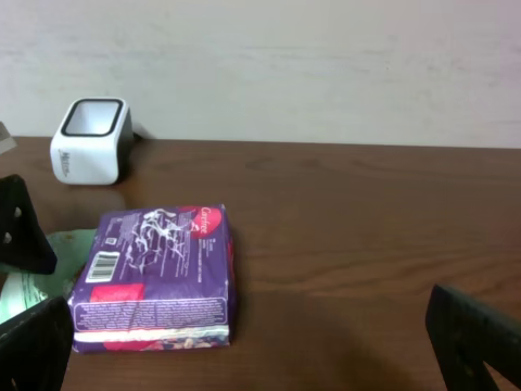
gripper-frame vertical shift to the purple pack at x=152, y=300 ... 9.6 cm down
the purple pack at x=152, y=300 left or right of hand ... left
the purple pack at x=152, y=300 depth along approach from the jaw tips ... 11.8 cm
